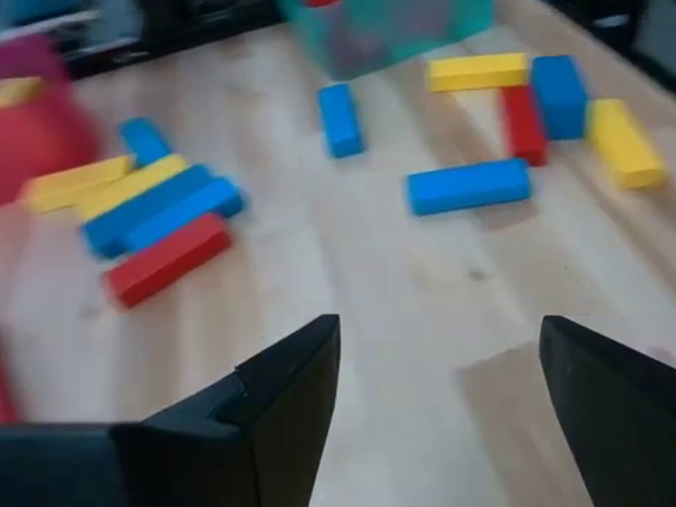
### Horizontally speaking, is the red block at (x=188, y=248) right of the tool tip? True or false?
False.

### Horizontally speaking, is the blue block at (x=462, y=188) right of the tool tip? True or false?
True.

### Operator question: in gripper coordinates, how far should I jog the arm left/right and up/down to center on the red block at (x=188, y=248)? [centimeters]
Left by 14.1 cm, then down by 3.4 cm.

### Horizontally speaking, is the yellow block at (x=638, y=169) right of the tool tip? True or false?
True.

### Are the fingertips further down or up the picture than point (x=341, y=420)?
Up.

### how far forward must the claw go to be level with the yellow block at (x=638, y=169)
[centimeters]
About 17.6 cm.

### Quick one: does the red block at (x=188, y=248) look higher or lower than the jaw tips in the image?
Higher.

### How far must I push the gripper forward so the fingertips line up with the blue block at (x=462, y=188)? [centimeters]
About 18.1 cm.

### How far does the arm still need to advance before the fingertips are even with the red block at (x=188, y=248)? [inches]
About 6.5 in.

